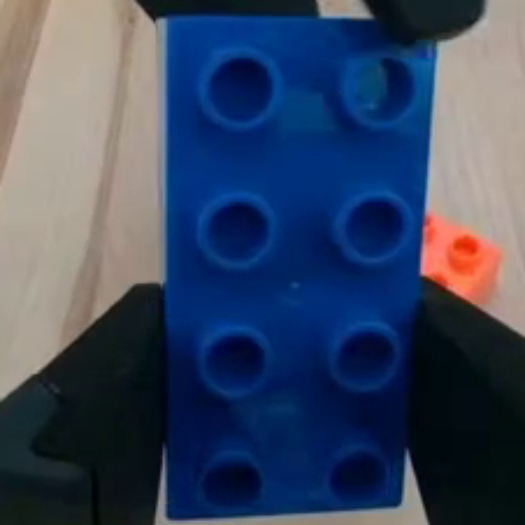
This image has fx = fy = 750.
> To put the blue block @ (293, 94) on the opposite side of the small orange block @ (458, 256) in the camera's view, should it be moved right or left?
right
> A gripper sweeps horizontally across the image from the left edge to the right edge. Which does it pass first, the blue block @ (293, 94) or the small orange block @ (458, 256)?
the blue block
